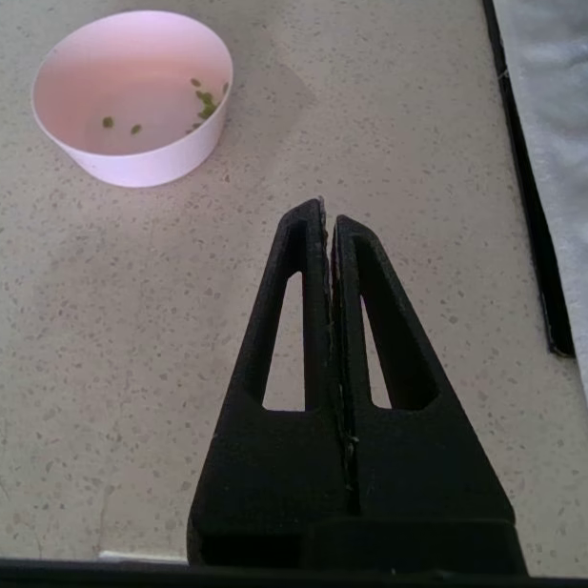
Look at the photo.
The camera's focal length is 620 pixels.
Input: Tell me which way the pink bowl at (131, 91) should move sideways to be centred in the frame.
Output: Right
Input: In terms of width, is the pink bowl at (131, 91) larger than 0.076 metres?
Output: Yes
